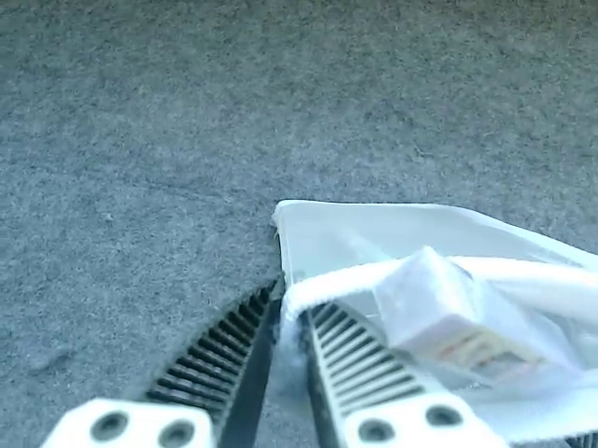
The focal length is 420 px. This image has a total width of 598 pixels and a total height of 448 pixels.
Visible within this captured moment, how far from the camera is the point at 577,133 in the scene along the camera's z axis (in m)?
0.331

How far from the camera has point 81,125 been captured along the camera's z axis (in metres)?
0.346

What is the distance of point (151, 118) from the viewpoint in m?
0.346

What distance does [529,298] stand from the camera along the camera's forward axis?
0.337 feet

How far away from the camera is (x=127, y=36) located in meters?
0.372

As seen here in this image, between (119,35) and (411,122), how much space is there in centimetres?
26.4

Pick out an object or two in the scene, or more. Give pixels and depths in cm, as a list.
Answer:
- pouch [374,233]: 30.3 cm

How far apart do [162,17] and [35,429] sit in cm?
33.9

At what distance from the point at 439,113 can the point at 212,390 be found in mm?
309

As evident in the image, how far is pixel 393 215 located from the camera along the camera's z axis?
310mm

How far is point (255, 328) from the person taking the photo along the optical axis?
0.371 ft

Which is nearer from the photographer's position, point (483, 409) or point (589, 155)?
point (483, 409)

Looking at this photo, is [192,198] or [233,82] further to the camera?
[233,82]

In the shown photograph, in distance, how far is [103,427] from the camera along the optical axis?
2.83 inches

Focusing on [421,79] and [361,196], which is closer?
[361,196]

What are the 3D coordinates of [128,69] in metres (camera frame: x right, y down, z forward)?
(-0.145, -0.132, 0.362)

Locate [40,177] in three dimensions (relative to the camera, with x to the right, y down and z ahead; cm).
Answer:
(-20.3, -3.7, 33.2)

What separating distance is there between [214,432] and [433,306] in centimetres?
4.7
